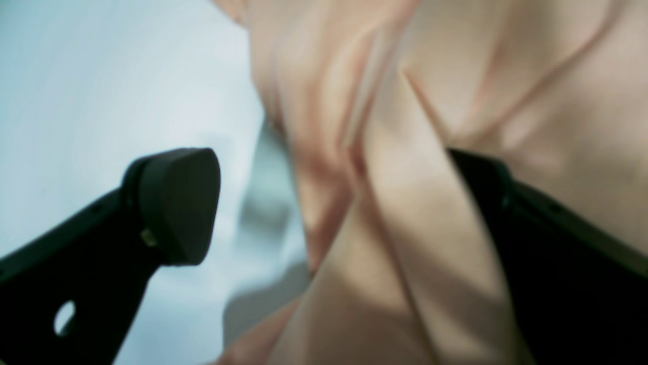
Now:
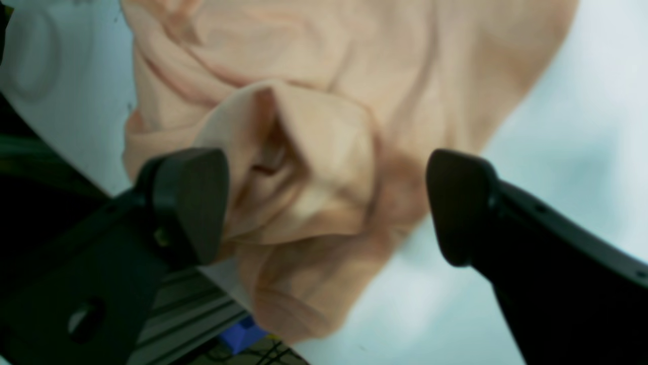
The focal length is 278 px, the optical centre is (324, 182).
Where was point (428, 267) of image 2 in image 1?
out of view
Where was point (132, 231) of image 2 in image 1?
on the gripper
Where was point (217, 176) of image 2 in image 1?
on the gripper
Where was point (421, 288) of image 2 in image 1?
out of view
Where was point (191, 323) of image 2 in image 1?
out of view
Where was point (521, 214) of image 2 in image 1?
on the gripper
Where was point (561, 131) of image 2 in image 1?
out of view
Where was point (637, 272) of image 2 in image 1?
on the gripper
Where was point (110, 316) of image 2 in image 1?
on the gripper
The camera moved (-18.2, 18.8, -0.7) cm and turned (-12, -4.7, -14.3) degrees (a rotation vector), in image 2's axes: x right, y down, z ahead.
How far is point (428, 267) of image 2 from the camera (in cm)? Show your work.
Same point in image 1: out of view, so can't triangulate
Depth by eye ≈ 18.7 cm
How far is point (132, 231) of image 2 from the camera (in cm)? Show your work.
Same point in image 1: it moves with the camera, so can't triangulate
Depth by eye ≈ 6.3 cm
